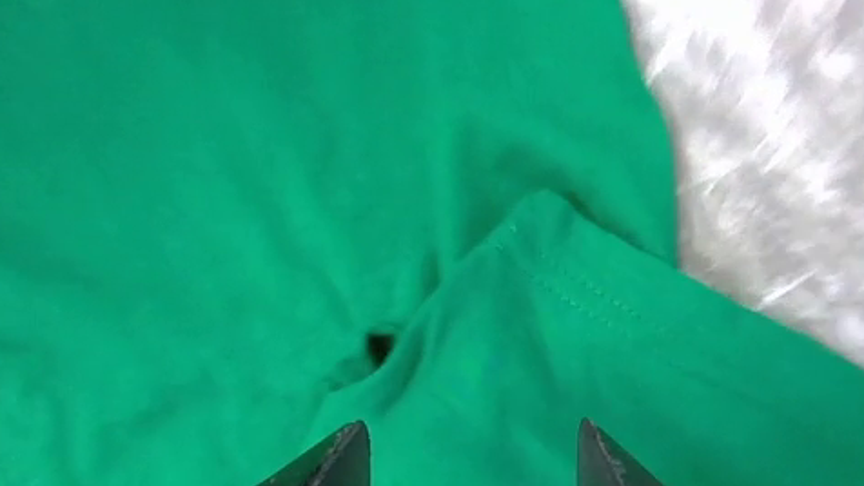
- tcp to the green cloth near x=209, y=155 along the approach axis, how far
Report lengths in inches. A rough figure will do. Leave out the unit.
= 4
- The green cloth near x=209, y=155 sideways from the fingers: how far? Report lengths in inches. A rough figure will do.
= left 3
